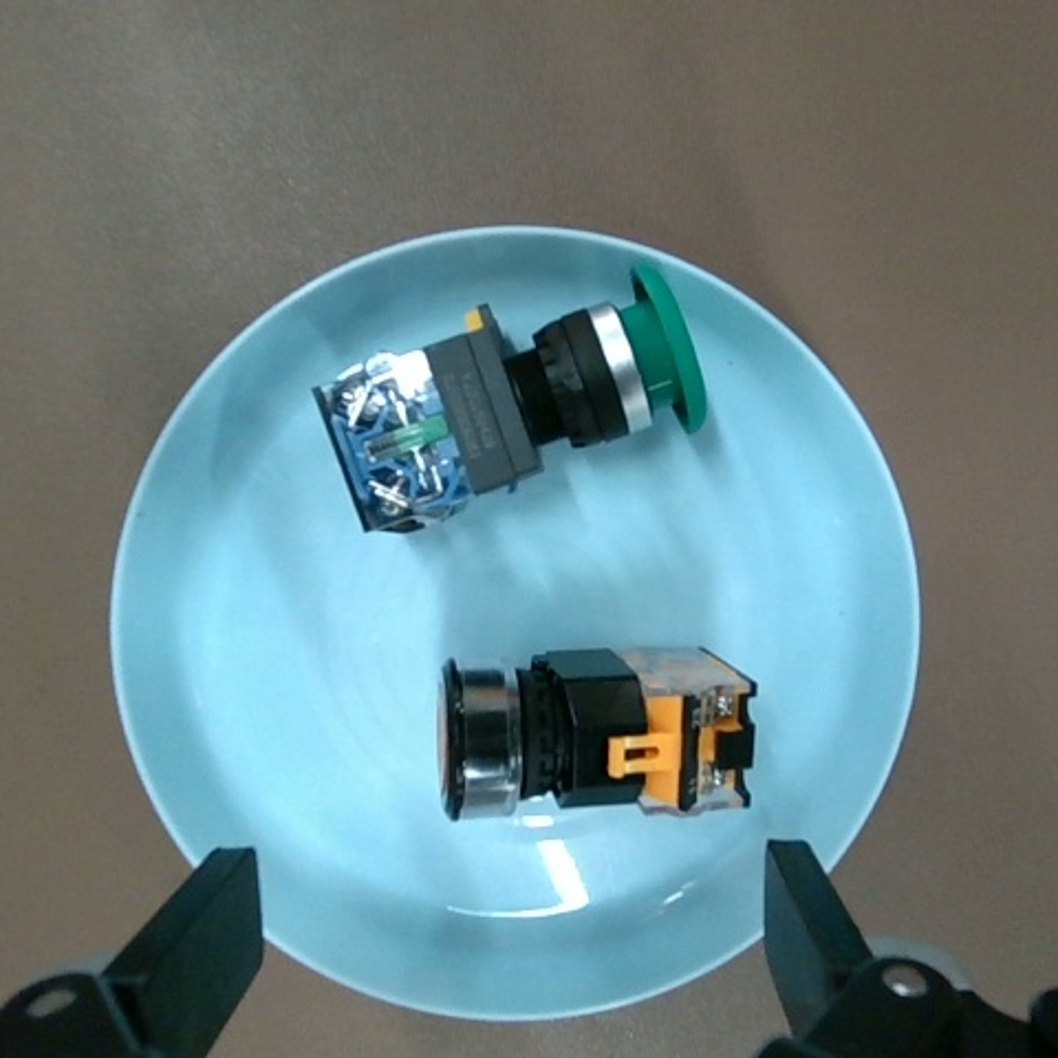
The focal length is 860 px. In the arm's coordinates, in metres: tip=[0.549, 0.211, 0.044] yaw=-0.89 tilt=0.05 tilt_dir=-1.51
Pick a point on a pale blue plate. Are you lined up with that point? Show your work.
Pale blue plate: pixel (258, 664)
Going straight down, the gripper lands at: (519, 826)
Offset right in the image: about -0.064 m
Offset up in the image: about 0.026 m
Image right, in the arm's axes = (cos(yaw), sin(yaw)) = (cos(-0.89), sin(-0.89)) = (0.629, -0.777)
Image up, in the arm's axes = (-sin(yaw), cos(yaw)) = (0.777, 0.629)
Move = offset right * image right + offset up * image up = -0.064 * (0.629, -0.777) + 0.026 * (0.777, 0.629) = (-0.020, 0.066) m
New position = tip + move = (0.549, 0.211) + (-0.020, 0.066) = (0.529, 0.277) m
Distance to move = sqrt((-0.020)^2 + 0.066^2) = 0.069 m
Lined up (within 0.02 m)? 0.069 >= 0.02, so no
